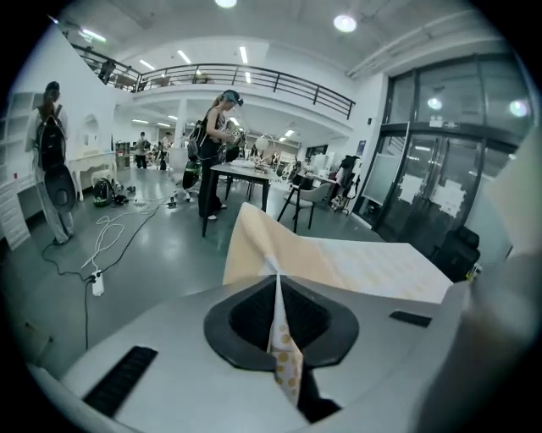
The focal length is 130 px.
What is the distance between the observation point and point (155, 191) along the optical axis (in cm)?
198.1

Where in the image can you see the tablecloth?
(279, 338)

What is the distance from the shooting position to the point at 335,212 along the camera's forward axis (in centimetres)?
320.5

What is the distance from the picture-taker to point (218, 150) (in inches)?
51.36

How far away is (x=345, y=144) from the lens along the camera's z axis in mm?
3570

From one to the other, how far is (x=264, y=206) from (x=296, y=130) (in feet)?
16.02

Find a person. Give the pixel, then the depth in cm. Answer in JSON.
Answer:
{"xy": [212, 152], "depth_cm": 128.1}

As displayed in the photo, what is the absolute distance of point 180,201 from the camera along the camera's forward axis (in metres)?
1.85

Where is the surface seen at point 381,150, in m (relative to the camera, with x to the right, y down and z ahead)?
(2.906, -1.744, 2.593)

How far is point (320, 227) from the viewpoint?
7.236 ft

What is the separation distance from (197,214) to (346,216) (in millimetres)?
3361

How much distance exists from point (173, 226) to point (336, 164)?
4.51 m

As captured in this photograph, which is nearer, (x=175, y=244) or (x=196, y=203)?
(x=175, y=244)

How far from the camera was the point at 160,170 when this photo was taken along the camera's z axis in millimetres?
3481

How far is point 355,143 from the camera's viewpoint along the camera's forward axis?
3.15 meters

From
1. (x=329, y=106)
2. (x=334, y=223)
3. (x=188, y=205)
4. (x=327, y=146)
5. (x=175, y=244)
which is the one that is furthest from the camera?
(x=327, y=146)

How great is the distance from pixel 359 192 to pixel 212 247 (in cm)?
378.2

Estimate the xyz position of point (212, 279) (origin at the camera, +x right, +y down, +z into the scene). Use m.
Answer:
(-0.458, 0.496, 0.871)

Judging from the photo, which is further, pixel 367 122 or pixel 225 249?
pixel 367 122
